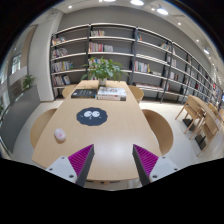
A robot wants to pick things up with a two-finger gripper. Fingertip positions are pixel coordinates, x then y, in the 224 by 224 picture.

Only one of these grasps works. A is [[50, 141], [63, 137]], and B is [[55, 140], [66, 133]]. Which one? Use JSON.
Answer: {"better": "B", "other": "finger_hits_object"}

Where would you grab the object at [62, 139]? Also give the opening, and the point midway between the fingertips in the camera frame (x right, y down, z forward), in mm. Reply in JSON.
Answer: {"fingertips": [[55, 139], [66, 133]], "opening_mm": 79, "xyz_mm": [-287, 138, 414]}

